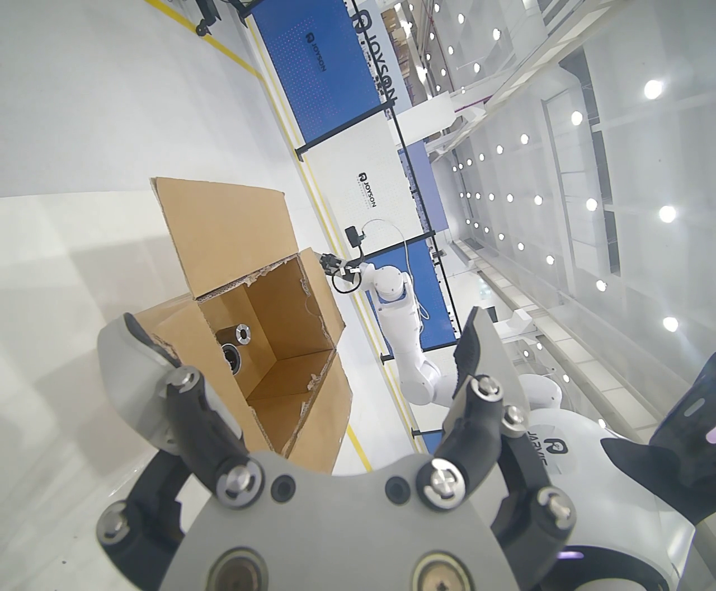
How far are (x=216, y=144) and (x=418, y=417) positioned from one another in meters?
4.080

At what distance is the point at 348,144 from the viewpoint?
8.893 ft

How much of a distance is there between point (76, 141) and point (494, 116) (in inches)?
319.88

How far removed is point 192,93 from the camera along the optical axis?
61.09 inches

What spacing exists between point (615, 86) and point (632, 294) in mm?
3392

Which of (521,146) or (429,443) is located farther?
(521,146)

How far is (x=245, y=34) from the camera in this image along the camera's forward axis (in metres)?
2.478

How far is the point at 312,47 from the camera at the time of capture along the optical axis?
2465 millimetres

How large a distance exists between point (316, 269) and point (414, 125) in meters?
6.176

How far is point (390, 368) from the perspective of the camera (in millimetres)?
3884

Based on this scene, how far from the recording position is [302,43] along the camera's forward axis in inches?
97.20

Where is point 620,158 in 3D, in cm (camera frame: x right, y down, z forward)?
(440.5, -224.0, 385.8)

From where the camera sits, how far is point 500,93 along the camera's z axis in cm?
515.9

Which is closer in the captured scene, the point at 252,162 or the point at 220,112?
the point at 220,112

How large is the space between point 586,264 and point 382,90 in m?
5.417

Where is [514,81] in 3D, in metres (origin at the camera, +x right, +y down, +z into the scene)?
(3.215, -4.075, 4.691)

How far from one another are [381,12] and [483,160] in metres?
4.569

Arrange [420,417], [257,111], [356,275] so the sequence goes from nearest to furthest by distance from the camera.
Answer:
[356,275]
[257,111]
[420,417]

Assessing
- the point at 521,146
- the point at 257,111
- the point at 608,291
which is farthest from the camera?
the point at 521,146

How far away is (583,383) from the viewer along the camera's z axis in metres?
5.158

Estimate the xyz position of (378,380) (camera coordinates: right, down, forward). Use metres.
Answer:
(0.473, 1.047, 3.511)

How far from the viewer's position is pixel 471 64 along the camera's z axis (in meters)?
5.762

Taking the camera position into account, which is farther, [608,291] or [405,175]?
[608,291]
